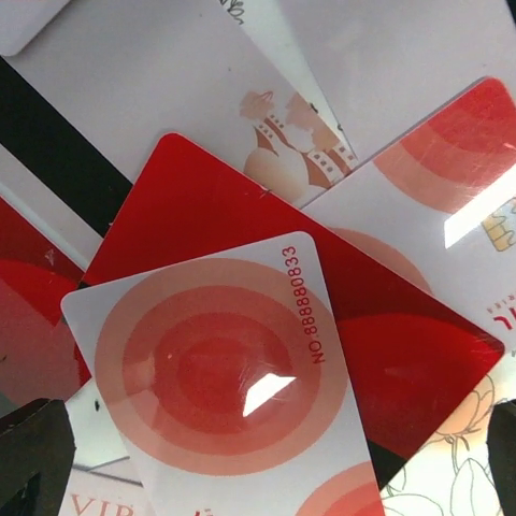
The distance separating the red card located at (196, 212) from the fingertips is five centimetres.
